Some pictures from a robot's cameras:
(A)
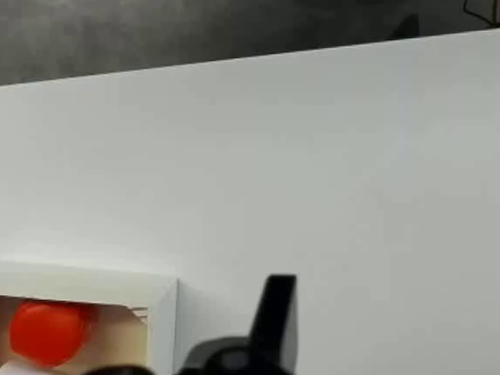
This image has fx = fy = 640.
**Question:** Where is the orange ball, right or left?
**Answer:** left

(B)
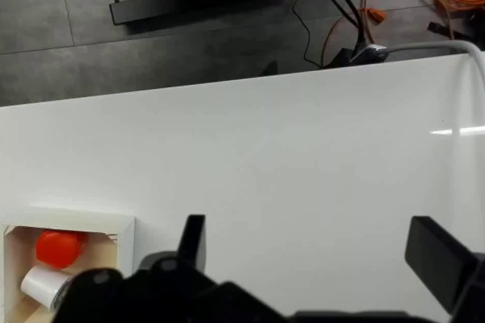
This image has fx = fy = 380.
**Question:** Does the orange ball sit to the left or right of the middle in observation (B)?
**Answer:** left

